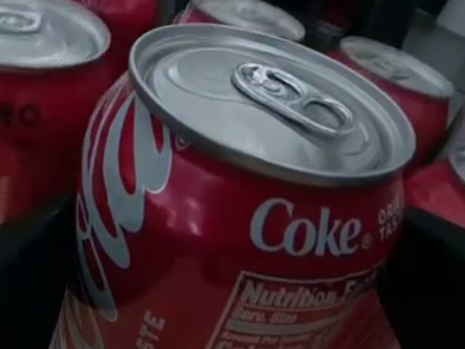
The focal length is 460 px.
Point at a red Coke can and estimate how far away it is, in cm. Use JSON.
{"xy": [406, 77], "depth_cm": 20.1}
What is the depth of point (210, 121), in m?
0.076
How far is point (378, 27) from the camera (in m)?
0.382
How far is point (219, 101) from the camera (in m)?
0.081
